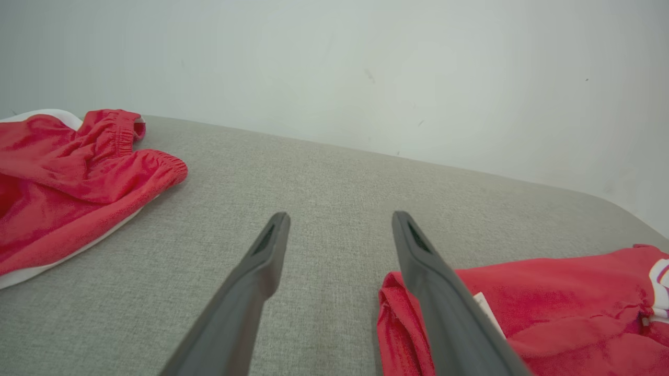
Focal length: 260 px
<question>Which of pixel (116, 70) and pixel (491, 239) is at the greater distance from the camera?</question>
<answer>Pixel (116, 70).</answer>
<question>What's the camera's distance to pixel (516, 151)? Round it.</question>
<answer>0.74 m.</answer>
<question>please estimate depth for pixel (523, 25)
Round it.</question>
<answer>0.56 m.</answer>
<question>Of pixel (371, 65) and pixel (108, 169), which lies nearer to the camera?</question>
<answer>Pixel (108, 169).</answer>
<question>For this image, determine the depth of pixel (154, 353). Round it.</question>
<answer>0.14 m.</answer>
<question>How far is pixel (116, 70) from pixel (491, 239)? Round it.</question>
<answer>0.83 m.</answer>
